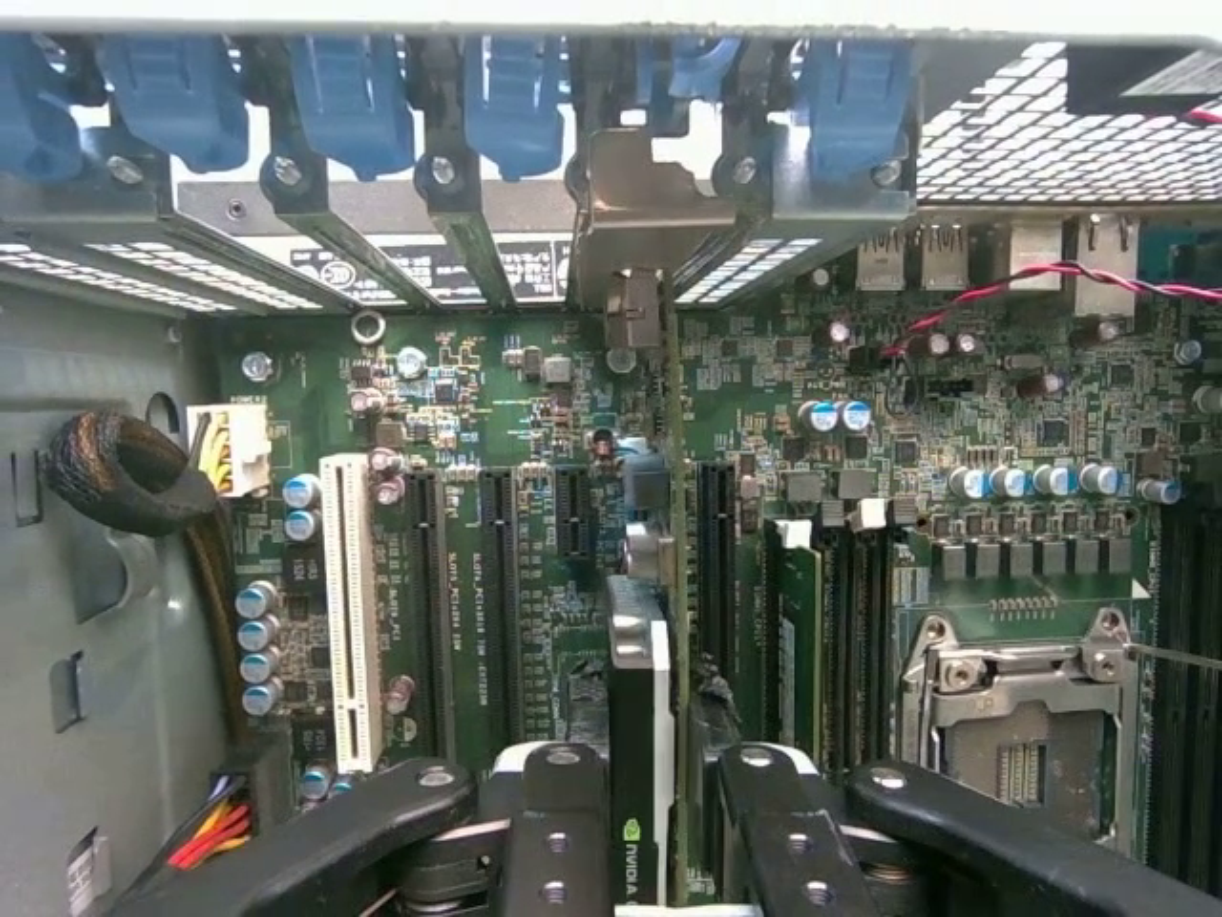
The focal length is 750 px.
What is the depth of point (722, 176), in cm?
10.4
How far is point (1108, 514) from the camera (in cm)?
22.5
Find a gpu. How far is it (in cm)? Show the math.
Position in the image: (638, 763)
Edge pixels: (609, 739), (670, 738)
Span in the image = sqrt((670 - 609)^2 + (739 - 738)^2) = 61 px
Actual span ≈ 1.1 cm
Depth = focal length * actual span / span in the image = 750 * 1.1 / 61 = 13.5 cm
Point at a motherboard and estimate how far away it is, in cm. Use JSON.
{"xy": [917, 442], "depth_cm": 21.9}
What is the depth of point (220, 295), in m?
0.165
